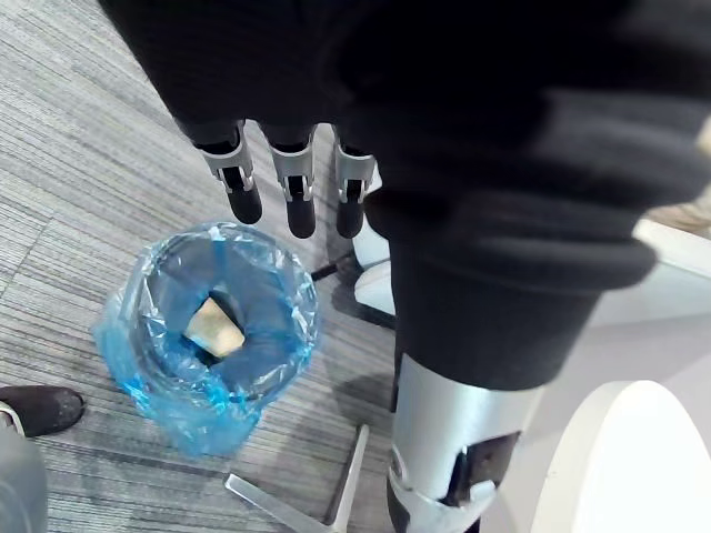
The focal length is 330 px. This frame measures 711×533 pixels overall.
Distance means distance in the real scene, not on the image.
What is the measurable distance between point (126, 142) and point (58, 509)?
0.568 metres

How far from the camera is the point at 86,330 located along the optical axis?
1.664 ft

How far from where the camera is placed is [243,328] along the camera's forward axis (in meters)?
0.548

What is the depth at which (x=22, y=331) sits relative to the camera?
1.515ft

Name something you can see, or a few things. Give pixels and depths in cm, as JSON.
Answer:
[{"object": "tan scrap", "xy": [213, 325], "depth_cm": 51.1}]

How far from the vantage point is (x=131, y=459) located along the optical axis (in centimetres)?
51.8

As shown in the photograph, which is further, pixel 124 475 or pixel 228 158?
pixel 124 475

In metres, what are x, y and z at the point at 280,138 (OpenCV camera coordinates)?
(-0.030, -0.050, 0.120)

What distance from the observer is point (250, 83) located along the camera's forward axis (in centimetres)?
7.3

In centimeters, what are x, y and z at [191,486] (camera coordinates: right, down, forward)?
(-28.8, 35.1, 56.0)

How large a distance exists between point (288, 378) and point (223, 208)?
393 mm

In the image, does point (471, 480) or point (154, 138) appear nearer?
point (471, 480)

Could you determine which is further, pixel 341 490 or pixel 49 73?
pixel 341 490

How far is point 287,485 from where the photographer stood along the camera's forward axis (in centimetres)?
65.0

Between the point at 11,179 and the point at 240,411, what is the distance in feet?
1.589

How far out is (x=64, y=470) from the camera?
46.7 centimetres

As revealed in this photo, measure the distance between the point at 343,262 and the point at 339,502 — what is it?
525mm

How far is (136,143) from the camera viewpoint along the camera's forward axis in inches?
23.14
